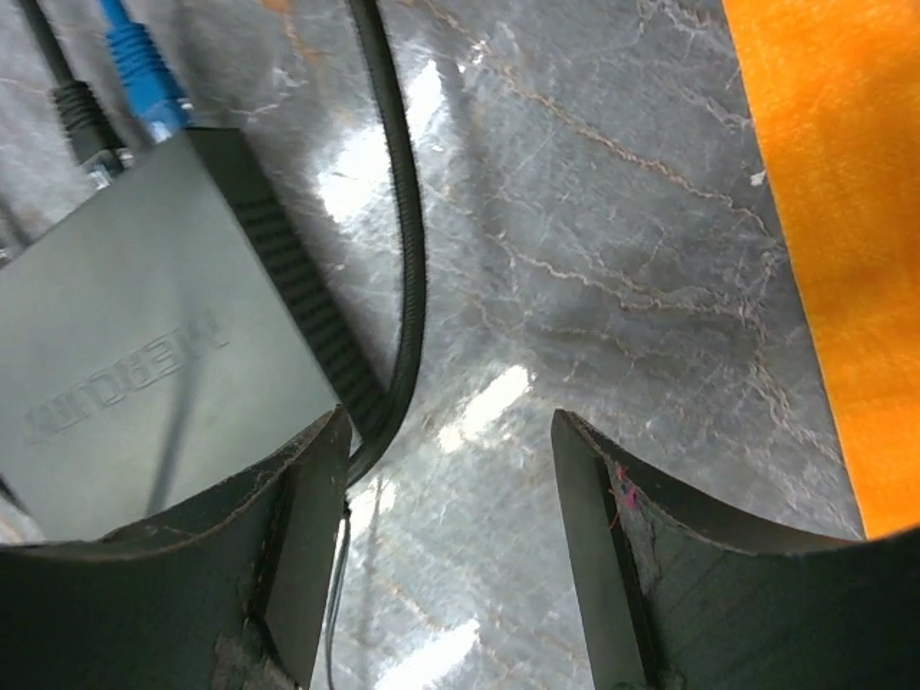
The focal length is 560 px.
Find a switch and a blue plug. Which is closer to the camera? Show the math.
Switch: pixel (128, 345), depth ≈ 17.9 cm
Blue plug: pixel (144, 72), depth ≈ 15.4 cm
Compare the depths: 15.4 < 17.9
Closer to the camera: blue plug
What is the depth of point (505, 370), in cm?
17.4
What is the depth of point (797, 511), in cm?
16.4
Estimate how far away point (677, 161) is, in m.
0.141
